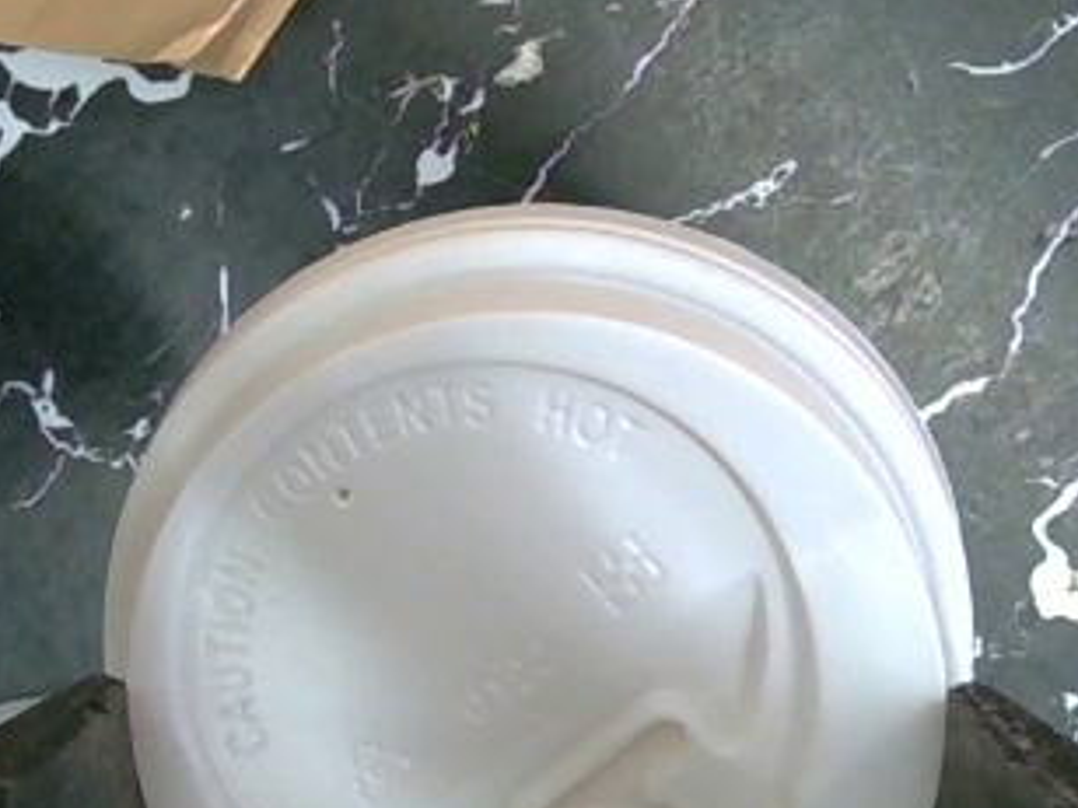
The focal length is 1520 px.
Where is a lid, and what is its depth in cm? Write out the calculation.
Location: (547, 624)
Edge pixels: (143, 756), (962, 541)
Size in the image = sqrt((962 - 143)^2 + (756 - 541)^2) = 847 px
Physical size ≈ 8.0 cm
Depth = focal length * physical size / size in the image = 1520 * 8.0 / 847 = 14.4 cm
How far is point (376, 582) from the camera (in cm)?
14.3
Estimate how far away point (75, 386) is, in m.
0.266
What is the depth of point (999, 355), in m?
0.265
